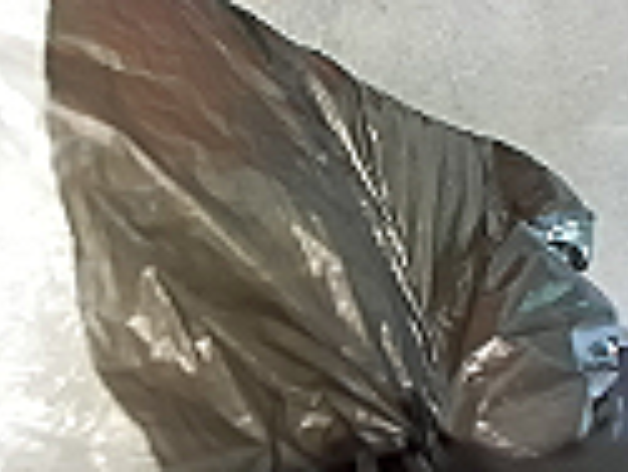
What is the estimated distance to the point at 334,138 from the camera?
0.14 metres

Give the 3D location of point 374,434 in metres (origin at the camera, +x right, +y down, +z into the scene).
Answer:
(0.015, 0.051, 0.116)

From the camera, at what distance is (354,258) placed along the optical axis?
12.6cm

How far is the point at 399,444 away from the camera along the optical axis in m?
0.11

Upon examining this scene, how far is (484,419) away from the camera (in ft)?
0.41

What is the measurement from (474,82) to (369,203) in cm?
81.0

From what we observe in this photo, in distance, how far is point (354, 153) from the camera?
0.14 metres

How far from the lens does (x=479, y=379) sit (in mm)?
127

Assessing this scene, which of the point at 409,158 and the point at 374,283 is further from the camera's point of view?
the point at 409,158

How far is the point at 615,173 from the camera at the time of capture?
3.093 ft

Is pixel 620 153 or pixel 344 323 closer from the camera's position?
pixel 344 323

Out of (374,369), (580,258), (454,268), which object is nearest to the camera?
(374,369)

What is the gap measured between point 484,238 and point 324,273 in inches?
2.36

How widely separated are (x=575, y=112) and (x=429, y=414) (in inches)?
39.44

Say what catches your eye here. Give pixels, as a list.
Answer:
- dark trash bag (228, 253)

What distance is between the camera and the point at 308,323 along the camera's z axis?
122mm

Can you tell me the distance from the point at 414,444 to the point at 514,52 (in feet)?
3.14

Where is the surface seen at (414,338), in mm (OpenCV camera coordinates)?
(28, 28, 125)
